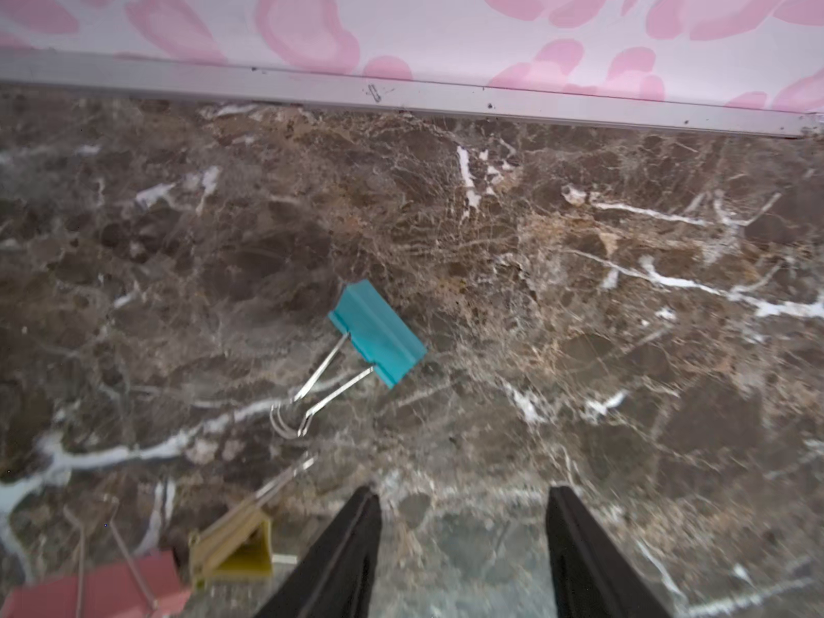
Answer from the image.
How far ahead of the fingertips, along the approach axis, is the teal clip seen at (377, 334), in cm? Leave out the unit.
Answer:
9.1
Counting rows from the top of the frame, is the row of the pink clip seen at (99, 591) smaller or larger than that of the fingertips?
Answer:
larger
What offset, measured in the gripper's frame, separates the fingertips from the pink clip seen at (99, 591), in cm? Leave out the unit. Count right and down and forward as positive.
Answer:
-14.0, 6.4, 1.0
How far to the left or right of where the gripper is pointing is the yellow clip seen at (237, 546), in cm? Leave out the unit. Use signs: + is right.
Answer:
-8.5
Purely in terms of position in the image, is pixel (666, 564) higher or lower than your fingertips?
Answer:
lower
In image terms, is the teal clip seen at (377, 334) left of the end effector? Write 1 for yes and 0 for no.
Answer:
1
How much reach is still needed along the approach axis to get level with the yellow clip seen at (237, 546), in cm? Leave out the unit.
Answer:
1.6
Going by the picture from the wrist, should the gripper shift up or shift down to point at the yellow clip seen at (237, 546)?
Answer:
down
